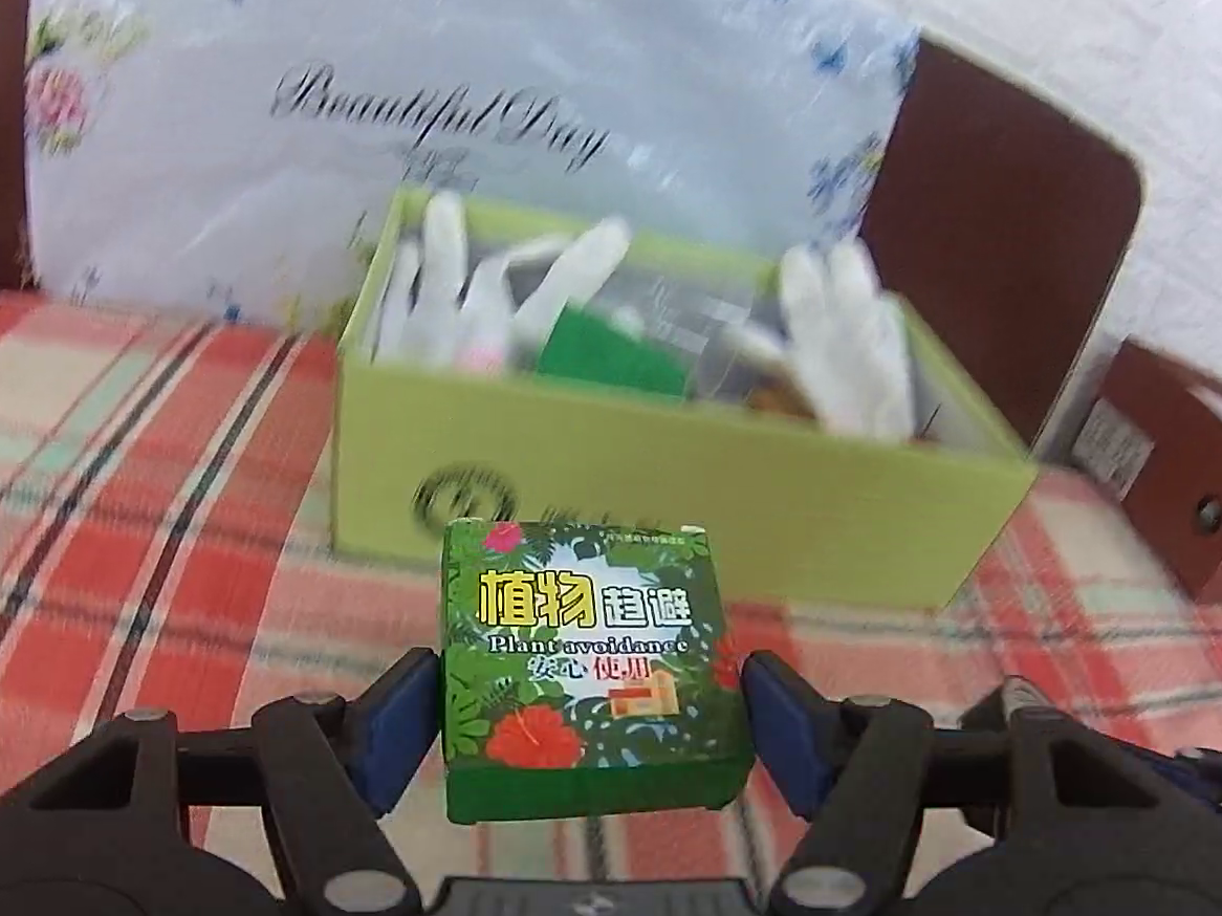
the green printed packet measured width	5.5 cm
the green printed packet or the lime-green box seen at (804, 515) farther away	the lime-green box
